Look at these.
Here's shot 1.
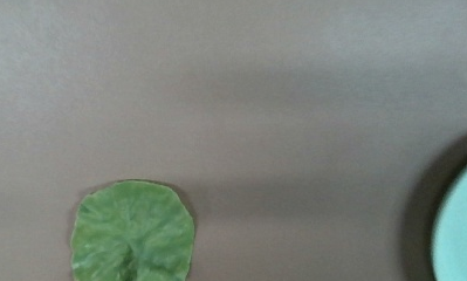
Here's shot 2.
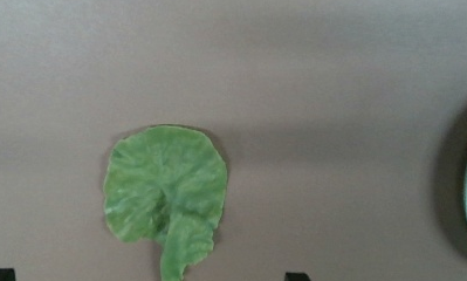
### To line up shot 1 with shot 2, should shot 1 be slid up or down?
Up

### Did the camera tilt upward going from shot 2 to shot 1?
Yes

